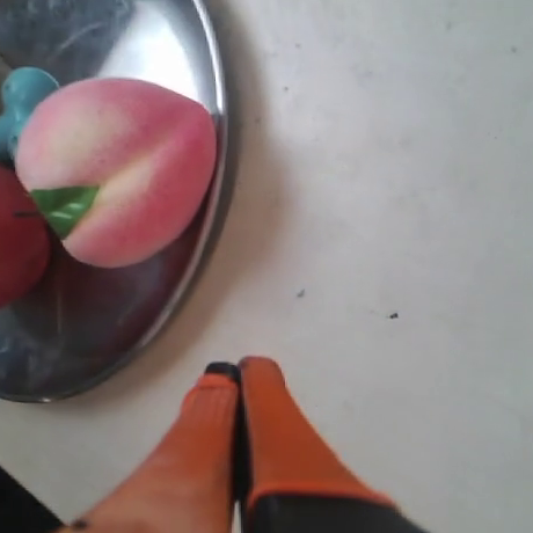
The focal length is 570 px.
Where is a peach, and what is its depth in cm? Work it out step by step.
Location: (124, 147)
Edge pixels: (44, 214), (203, 107)
Size in the image = √((203 - 44)² + (214 - 107)²) = 192 px
True size ≈ 7.1 cm
Depth = focal length · true size / size in the image = 570 · 7.1 / 192 = 21.1 cm
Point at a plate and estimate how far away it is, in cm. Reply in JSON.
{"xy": [50, 345], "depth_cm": 28.7}
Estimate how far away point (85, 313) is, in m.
0.28
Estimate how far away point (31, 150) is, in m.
0.20
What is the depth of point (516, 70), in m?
0.19
